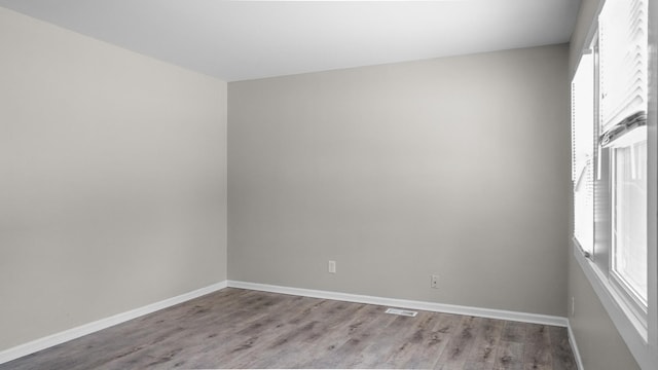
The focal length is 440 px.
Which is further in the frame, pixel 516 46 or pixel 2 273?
pixel 516 46

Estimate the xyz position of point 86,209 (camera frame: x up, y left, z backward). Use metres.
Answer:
(-0.20, 2.03, -3.70)

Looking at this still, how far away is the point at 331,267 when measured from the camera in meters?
4.78

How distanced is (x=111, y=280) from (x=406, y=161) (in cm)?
294

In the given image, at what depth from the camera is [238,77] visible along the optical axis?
16.8ft

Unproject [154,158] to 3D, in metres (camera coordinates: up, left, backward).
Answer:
(0.26, 1.72, -4.35)

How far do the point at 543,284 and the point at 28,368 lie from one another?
4.03 meters

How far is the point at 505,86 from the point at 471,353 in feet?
7.62

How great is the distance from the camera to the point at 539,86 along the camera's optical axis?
3879 mm

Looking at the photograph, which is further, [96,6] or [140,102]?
[140,102]

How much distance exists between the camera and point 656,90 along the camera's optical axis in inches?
41.5

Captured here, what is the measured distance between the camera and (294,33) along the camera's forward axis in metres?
3.62

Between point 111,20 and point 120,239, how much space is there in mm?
1879

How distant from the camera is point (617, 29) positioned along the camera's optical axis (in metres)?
1.76

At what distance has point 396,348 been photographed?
3314 millimetres

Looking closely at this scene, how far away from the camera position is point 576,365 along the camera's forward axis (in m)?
3.00

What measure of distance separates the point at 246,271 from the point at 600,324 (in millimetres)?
3944

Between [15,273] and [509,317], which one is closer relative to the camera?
[15,273]

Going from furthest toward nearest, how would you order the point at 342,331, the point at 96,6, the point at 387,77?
the point at 387,77 → the point at 342,331 → the point at 96,6

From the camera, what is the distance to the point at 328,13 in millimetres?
3195

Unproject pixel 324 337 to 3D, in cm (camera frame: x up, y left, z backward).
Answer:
(-123, 4, -357)

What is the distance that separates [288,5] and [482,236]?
2.63 m

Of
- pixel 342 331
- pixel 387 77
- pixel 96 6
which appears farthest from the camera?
pixel 387 77
